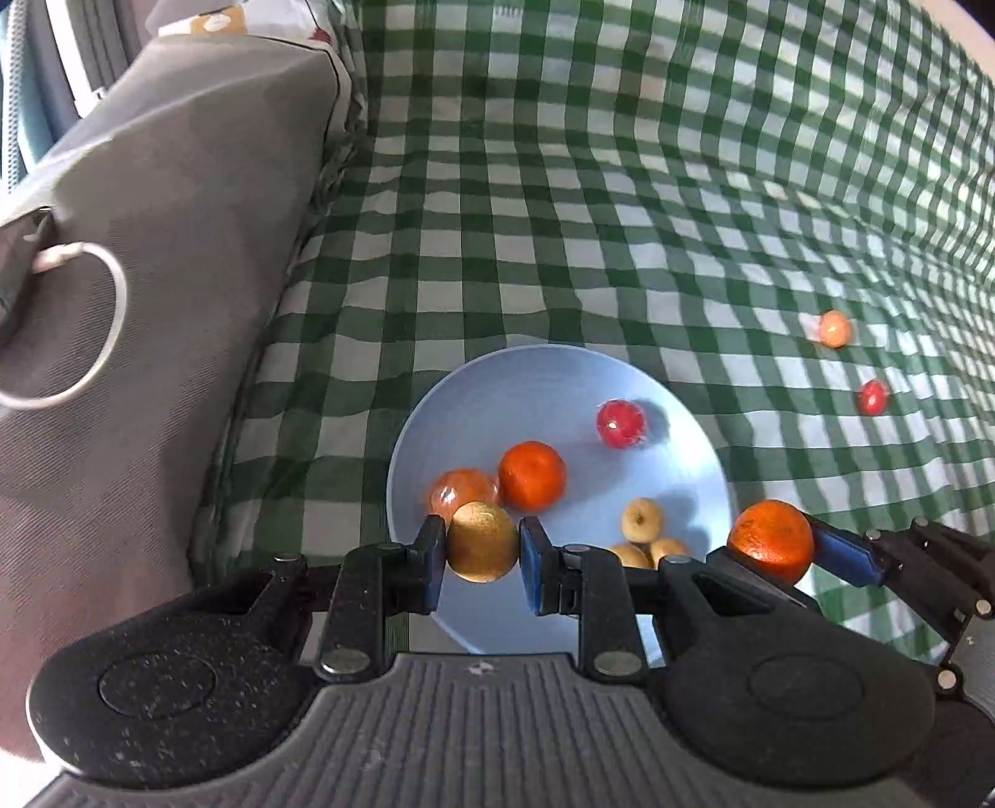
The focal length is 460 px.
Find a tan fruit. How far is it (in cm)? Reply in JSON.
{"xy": [482, 539], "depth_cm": 12.7}
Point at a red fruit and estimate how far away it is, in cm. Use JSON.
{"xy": [620, 419], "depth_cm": 26.9}
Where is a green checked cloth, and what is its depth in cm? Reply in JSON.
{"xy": [661, 186], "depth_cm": 44.3}
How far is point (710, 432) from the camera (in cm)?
30.1
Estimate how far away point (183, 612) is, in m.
0.063
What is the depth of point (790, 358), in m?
0.346
